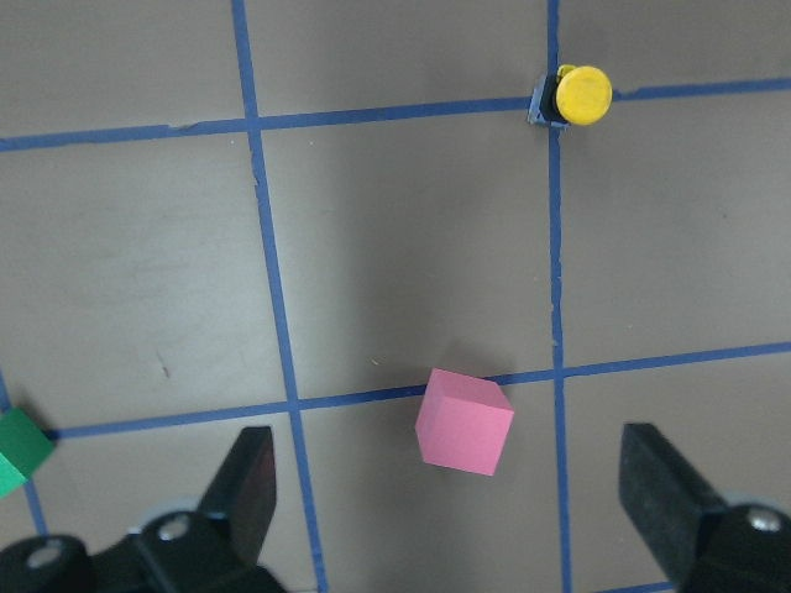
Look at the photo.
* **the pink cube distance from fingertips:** 11.9 in.
